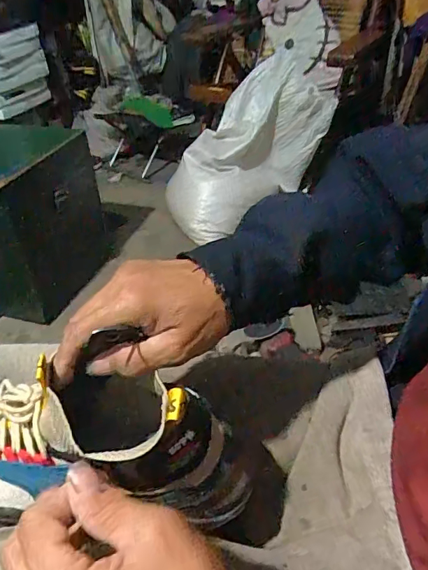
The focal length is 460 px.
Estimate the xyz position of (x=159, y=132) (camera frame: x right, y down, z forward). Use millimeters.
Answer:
(-216, -609, 1826)

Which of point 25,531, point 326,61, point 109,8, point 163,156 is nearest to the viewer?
point 25,531

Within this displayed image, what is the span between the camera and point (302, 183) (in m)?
1.36

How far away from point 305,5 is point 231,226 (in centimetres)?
65.5

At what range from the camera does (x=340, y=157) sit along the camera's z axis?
57.31 inches

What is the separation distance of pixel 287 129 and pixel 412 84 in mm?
457

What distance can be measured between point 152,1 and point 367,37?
2.663 ft

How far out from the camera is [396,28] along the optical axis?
1.32 m

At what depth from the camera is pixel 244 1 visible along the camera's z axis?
139.6cm

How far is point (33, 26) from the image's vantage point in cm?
139.2

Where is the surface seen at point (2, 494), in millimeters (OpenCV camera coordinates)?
(-169, 168, 366)

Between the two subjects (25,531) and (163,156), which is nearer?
(25,531)

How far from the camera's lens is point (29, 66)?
1.54m

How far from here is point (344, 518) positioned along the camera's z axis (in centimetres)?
38.5

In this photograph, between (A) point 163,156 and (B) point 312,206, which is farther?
(A) point 163,156

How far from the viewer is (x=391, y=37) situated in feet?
4.36

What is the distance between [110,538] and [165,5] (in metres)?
1.90

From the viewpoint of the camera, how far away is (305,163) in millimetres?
1289

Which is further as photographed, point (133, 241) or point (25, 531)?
point (133, 241)

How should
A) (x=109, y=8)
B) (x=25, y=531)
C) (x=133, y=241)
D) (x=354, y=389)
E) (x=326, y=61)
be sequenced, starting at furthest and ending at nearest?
(x=109, y=8)
(x=133, y=241)
(x=326, y=61)
(x=354, y=389)
(x=25, y=531)

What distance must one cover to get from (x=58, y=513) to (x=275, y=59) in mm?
1243

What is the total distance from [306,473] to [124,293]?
233mm

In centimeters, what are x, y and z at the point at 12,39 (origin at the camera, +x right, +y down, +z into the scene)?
(-62.0, -75.8, 141.2)
